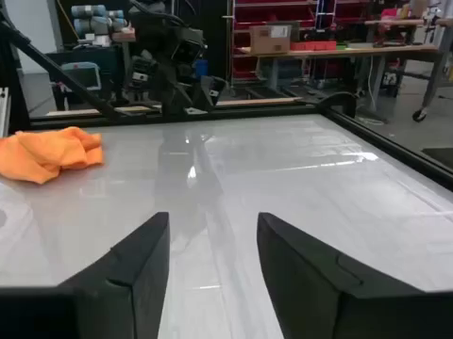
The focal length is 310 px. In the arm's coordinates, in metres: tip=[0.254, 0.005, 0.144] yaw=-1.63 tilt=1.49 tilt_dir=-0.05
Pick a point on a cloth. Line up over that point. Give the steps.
Cloth: pixel (28, 156)
Where the gripper would land: below the image
Error right in the image ≈ -0.267 m
Error up in the image ≈ 0.347 m
Image right, in the arm's axes = (cos(yaw), sin(yaw)) = (cos(-1.63), sin(-1.63)) = (-0.059, -0.998)
Image up, in the arm's axes = (-sin(yaw), cos(yaw)) = (0.998, -0.059)
Move = error right * image right + error up * image up = -0.267 * (-0.059, -0.998) + 0.347 * (0.998, -0.059) = (0.362, 0.246) m
Goal = tip + move = (0.254, 0.005) + (0.362, 0.246) = (0.616, 0.251) m
Distance to move = sqrt(0.362^2 + 0.246^2) = 0.438 m
Lined up before the move (within 0.02 m)? 0.438 >= 0.02, so no
